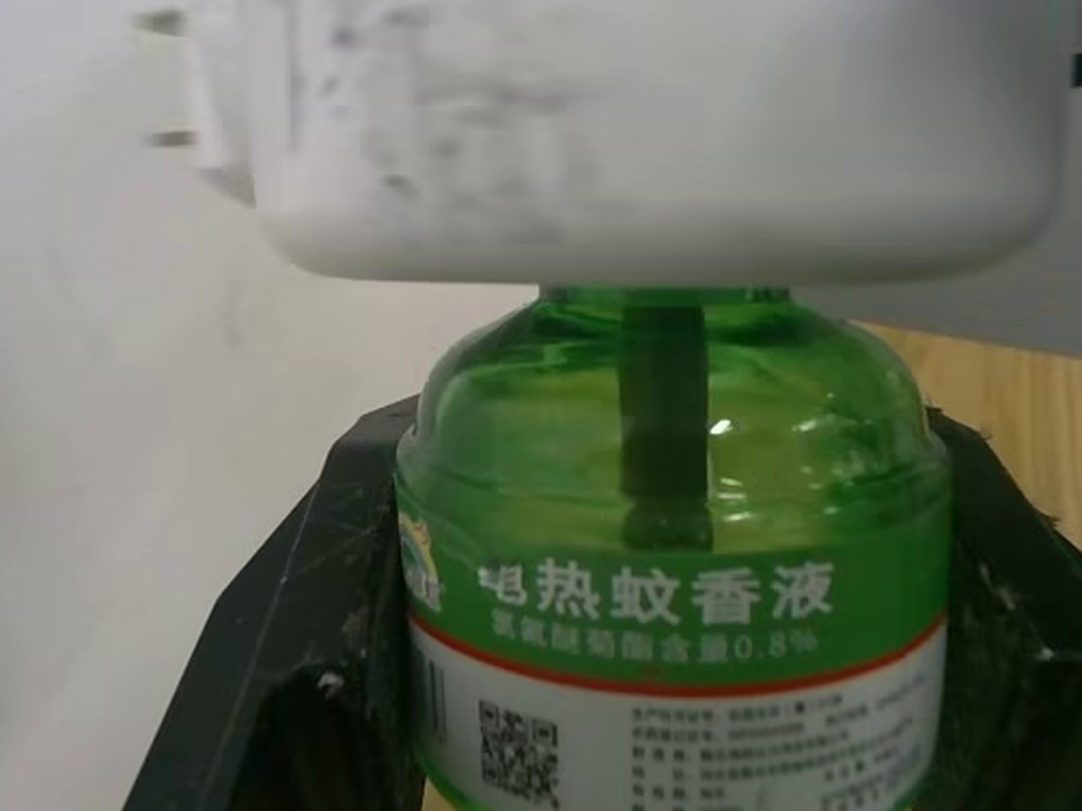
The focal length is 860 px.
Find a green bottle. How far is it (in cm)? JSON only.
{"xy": [723, 589], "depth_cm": 5.5}
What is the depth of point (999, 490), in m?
0.073
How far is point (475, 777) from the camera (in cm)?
6.5
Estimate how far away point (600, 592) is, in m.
0.055
